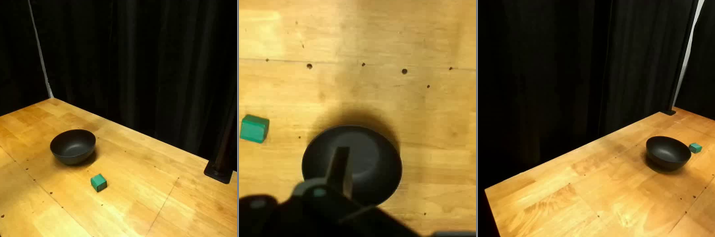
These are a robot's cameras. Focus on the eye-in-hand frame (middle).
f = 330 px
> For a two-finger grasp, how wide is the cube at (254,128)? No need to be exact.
0.04 m.
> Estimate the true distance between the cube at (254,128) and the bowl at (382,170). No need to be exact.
0.20 m.
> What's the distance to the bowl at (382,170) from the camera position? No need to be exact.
0.51 m.
